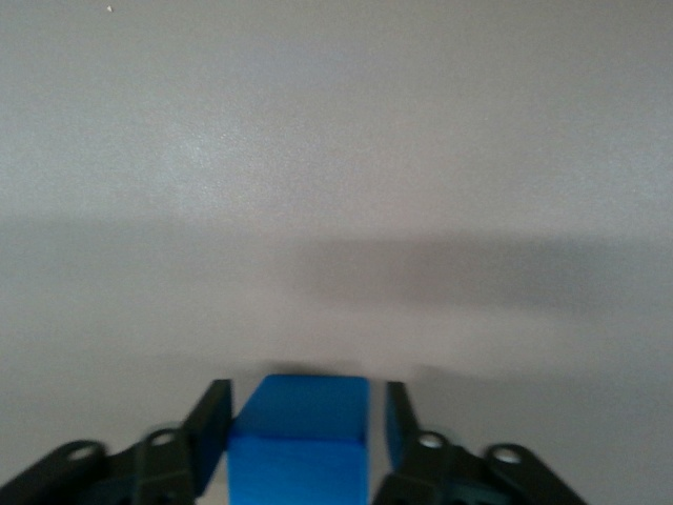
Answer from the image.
Point to the blue cube, then give the depth in millimeters.
Answer:
[300, 442], 132 mm
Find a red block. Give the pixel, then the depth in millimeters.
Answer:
not visible
